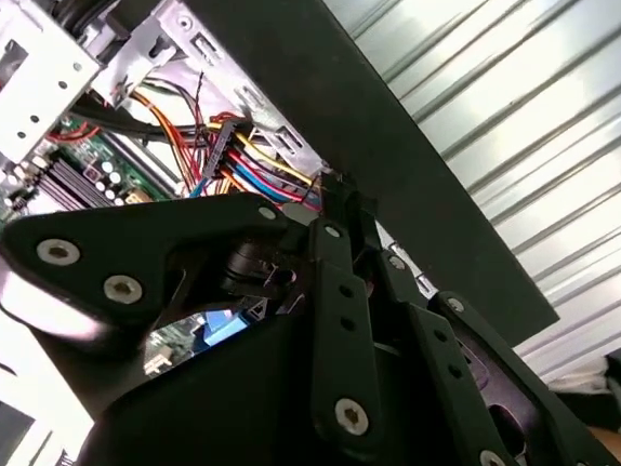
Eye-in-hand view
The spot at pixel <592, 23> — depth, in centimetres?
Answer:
30.0cm
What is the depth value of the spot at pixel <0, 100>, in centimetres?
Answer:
17.1cm
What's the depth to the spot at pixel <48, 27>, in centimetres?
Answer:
15.8cm
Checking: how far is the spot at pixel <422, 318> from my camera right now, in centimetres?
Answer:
9.7cm
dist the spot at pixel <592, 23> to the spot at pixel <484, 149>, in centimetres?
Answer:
11.1cm
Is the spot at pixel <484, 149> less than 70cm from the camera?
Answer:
yes
